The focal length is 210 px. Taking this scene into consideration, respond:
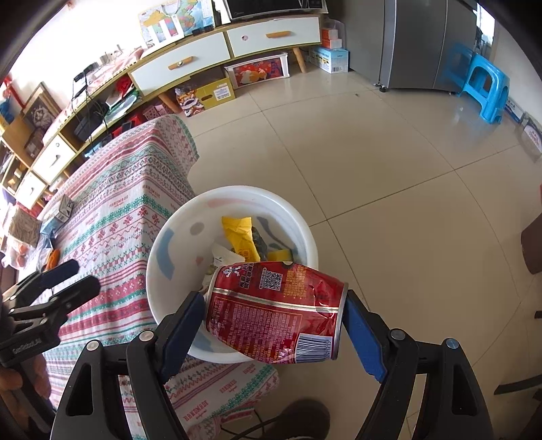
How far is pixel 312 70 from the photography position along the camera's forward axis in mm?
944

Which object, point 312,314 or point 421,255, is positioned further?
point 421,255

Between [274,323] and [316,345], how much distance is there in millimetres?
25

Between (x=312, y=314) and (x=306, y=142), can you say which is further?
(x=306, y=142)

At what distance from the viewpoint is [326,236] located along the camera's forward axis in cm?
52.8

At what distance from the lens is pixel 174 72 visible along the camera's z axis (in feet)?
2.237

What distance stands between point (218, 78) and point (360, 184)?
101.5cm

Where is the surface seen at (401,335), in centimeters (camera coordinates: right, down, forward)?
(5.5, 4.1, 6.9)

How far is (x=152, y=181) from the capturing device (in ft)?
0.931

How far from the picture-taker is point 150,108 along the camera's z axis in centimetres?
86.7

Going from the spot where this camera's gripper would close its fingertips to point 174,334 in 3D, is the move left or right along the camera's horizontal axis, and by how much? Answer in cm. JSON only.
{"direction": "left", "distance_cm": 4.2}

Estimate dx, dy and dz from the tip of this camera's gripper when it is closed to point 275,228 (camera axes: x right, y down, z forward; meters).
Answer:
(0.003, -0.049, 0.139)

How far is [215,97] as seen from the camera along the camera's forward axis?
33.03 inches

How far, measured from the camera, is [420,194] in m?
0.532

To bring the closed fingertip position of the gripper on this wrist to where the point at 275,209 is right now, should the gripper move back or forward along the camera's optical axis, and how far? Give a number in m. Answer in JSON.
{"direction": "forward", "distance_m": 0.099}

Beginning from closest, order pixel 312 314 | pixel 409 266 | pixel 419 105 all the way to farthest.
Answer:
1. pixel 312 314
2. pixel 409 266
3. pixel 419 105

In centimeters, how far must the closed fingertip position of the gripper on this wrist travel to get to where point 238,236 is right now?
14.6

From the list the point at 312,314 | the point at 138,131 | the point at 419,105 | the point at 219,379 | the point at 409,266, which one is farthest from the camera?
the point at 419,105

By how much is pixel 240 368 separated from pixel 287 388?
7.49 inches

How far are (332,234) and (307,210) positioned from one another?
9.8 centimetres

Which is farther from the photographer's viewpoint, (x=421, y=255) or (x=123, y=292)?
(x=421, y=255)

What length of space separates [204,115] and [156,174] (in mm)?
761

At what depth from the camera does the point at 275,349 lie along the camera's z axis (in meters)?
0.100

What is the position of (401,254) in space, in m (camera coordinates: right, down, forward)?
(0.341, 0.043, 0.476)

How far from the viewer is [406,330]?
402mm

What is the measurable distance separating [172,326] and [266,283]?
0.056m

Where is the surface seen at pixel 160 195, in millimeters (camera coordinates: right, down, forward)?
(-180, -69, 296)
